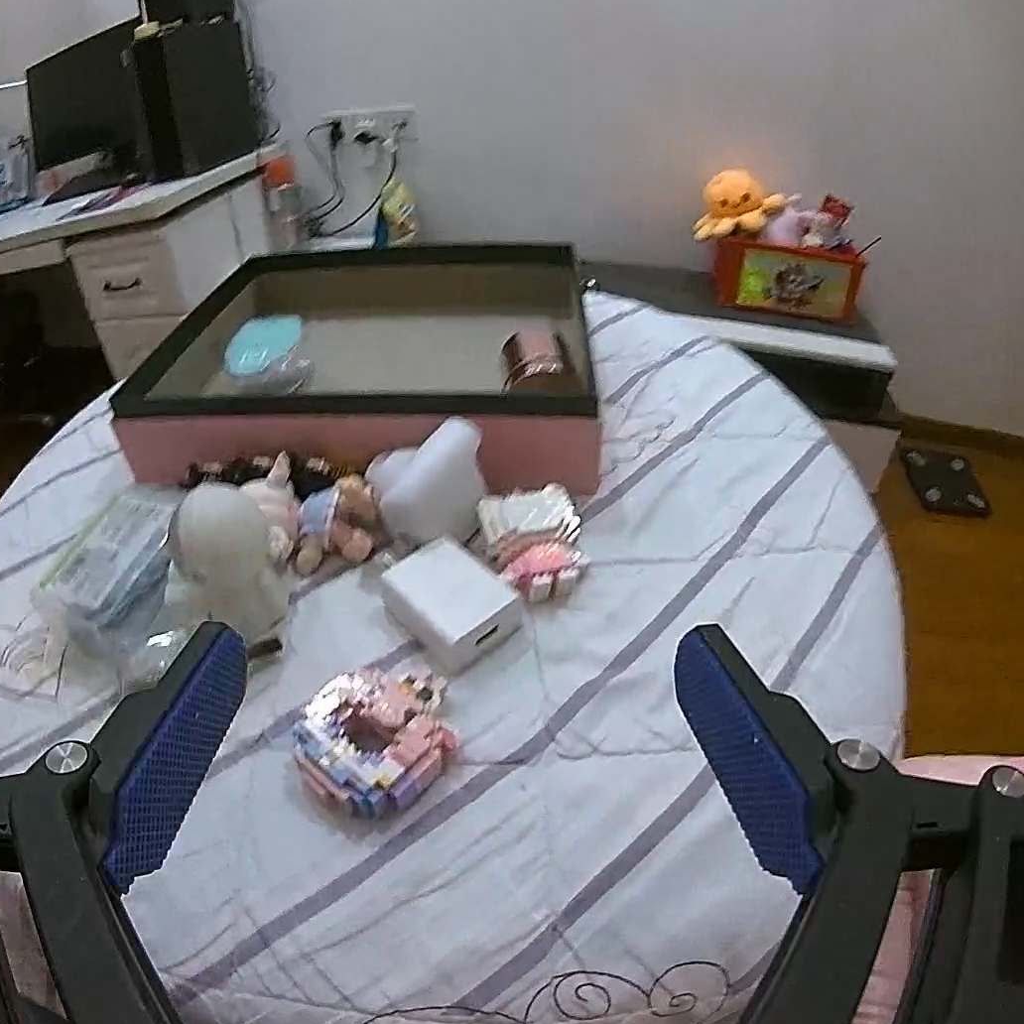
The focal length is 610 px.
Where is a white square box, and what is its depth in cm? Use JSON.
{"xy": [454, 602], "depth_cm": 24.4}
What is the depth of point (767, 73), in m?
1.031
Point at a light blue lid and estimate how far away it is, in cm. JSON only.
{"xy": [261, 346], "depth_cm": 39.2}
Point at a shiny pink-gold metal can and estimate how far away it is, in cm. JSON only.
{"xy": [532, 363], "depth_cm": 33.6}
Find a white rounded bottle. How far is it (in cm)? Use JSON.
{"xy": [428, 484], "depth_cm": 27.1}
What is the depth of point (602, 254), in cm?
141.5
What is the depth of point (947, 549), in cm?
111.5
